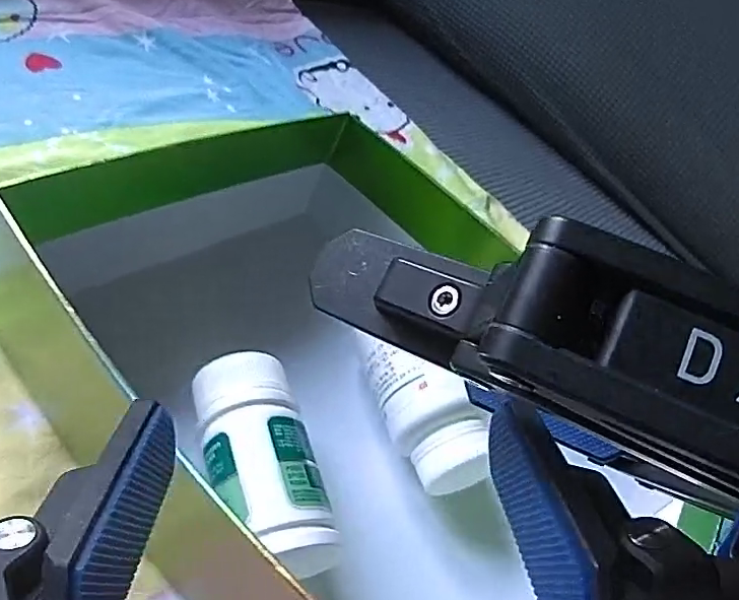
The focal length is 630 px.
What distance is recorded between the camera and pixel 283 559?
0.189m

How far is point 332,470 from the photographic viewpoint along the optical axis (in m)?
0.256

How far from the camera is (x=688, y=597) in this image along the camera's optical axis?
0.200 feet

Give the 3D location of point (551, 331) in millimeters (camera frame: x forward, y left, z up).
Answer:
(69, -21, -4)

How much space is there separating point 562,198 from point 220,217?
1.266ft

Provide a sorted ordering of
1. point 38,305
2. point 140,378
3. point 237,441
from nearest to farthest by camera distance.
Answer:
point 38,305 < point 237,441 < point 140,378

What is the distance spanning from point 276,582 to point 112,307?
163 mm

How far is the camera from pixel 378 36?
68.0cm

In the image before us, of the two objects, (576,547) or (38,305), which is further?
(38,305)

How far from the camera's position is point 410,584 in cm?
23.0

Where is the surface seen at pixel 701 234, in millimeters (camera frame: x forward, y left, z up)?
(617, -366, 66)

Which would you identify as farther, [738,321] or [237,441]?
[237,441]

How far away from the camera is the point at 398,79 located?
0.604 metres

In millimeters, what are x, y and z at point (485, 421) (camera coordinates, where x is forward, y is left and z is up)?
(255, -48, -51)

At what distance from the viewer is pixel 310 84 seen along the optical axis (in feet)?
1.640

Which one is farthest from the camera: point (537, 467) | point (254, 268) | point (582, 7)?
point (582, 7)

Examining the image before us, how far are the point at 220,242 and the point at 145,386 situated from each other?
0.100m

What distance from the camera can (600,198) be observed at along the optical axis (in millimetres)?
631

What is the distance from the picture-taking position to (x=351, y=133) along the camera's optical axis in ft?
1.082

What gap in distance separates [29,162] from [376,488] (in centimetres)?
24.5

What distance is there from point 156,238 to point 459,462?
6.53 inches

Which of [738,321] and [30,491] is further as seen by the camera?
[30,491]

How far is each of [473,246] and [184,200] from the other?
0.465 feet
